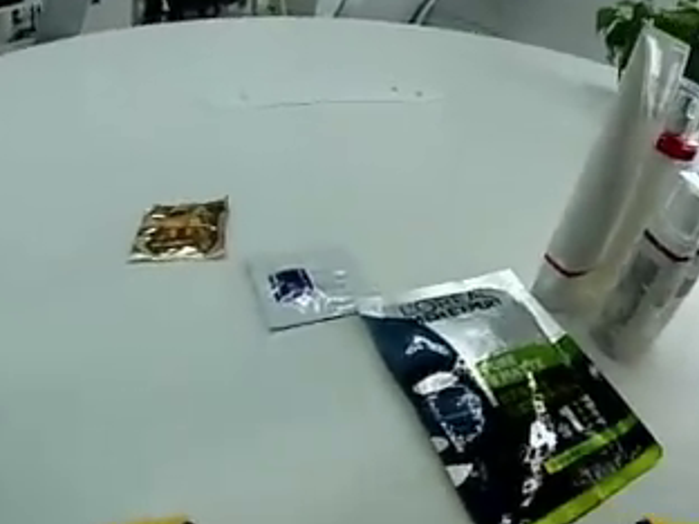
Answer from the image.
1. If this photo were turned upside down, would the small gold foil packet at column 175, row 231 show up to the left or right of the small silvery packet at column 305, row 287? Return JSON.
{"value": "right"}
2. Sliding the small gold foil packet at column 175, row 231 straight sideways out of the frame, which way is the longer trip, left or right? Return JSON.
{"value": "right"}
